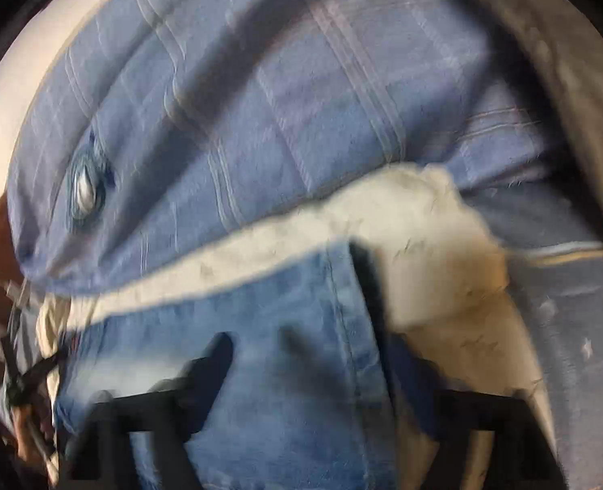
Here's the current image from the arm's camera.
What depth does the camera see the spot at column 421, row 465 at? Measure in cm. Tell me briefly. 8.0 centimeters or so.
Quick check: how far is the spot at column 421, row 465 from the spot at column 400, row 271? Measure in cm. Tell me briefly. About 11.7 centimeters, straight-line.
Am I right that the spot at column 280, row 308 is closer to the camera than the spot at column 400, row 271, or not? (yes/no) No.
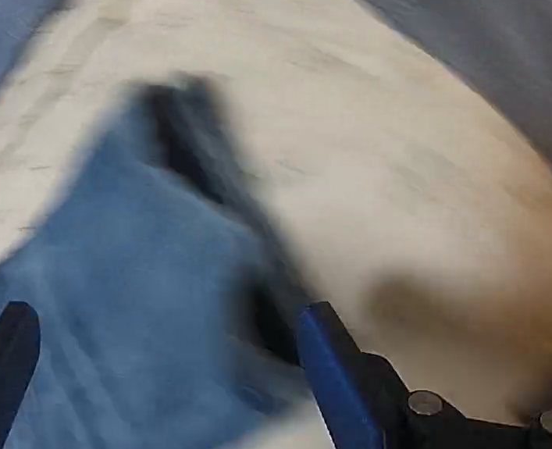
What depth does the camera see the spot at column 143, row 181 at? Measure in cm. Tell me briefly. 21.7 centimeters or so.
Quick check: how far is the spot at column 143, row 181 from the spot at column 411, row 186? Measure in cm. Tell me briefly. About 12.3 centimeters, straight-line.
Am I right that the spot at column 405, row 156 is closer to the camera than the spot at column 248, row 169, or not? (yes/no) Yes.
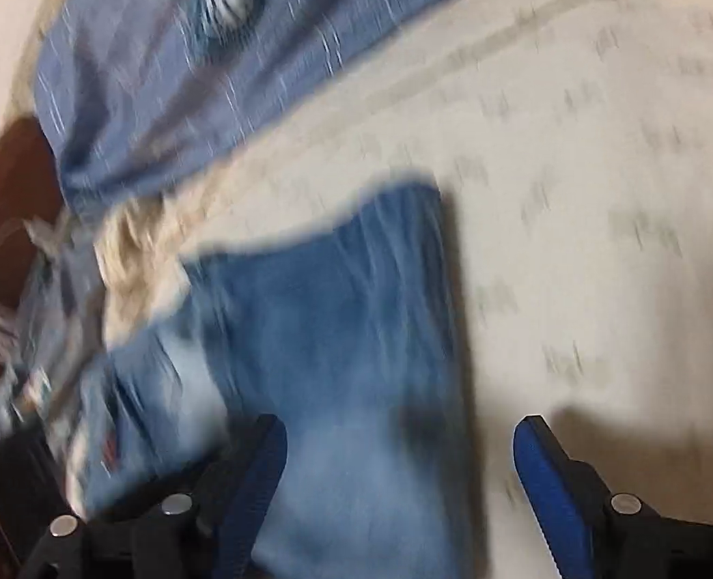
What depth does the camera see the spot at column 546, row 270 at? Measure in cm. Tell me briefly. 15.3 centimeters or so.
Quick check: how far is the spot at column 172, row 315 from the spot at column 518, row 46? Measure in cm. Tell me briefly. About 33.7 centimeters, straight-line.
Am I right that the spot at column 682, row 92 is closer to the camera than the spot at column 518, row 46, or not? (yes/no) Yes.
